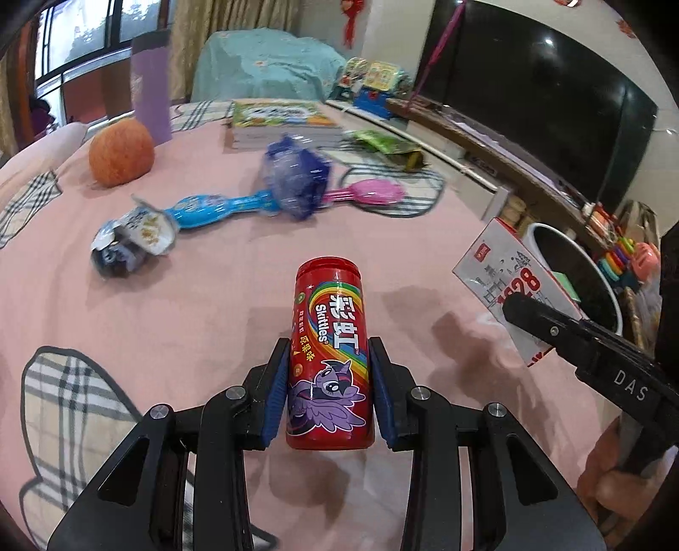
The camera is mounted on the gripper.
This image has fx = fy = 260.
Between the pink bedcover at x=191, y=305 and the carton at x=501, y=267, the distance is 19.3 centimetres.
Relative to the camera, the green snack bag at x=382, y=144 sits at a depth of 33.3 centimetres.
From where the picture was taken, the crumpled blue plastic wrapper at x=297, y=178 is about 19.8 centimetres away.
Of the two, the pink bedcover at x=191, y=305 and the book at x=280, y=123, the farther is the book.
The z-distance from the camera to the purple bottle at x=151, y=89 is 23.7 centimetres.
